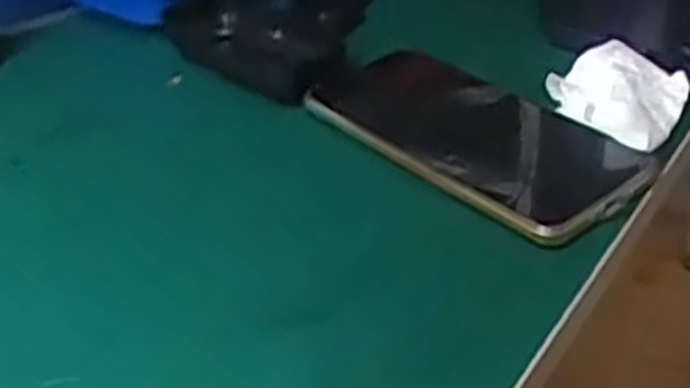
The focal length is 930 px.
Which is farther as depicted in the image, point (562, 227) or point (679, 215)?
point (679, 215)

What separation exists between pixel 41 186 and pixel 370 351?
0.599 ft

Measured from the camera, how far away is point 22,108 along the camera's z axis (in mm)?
495

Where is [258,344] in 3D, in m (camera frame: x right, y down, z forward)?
(-0.031, 0.055, 0.340)

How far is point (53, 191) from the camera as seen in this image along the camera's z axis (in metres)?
0.42

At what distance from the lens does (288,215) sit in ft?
1.29

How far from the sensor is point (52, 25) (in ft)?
1.88

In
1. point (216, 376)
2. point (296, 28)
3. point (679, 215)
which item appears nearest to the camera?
point (216, 376)

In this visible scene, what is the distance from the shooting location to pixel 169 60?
0.51 m

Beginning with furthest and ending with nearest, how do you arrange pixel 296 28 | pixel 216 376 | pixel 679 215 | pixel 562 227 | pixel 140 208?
1. pixel 679 215
2. pixel 296 28
3. pixel 140 208
4. pixel 562 227
5. pixel 216 376

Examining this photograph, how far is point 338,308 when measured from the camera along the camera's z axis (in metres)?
0.36

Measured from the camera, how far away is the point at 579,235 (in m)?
0.37

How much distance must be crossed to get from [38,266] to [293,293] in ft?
0.36

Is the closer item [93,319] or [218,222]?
[93,319]

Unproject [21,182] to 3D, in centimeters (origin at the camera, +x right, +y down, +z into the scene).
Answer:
(-14.8, -0.5, 43.3)

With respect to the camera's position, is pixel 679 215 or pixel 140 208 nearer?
pixel 140 208

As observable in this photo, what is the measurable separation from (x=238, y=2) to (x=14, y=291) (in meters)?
0.23

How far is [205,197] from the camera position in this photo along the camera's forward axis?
40.3 cm

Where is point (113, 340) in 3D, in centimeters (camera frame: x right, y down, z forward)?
(-8.4, 5.3, 34.3)

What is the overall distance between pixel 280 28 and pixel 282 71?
0.168 feet

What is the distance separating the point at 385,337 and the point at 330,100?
6.09 inches

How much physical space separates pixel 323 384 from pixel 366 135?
147 millimetres

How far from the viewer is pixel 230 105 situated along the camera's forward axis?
0.47 meters
